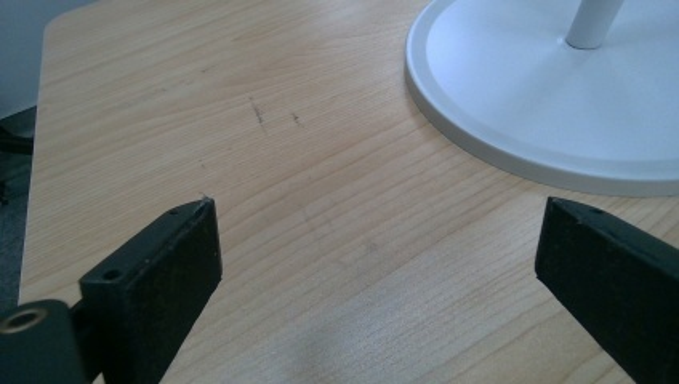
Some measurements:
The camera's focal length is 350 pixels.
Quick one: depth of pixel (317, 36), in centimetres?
27.2 cm from the camera.
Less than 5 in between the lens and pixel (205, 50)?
no
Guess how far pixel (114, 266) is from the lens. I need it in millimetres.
Roughly 65 mm.
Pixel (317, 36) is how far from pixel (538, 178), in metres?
I get 0.193 m.
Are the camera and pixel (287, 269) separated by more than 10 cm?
yes
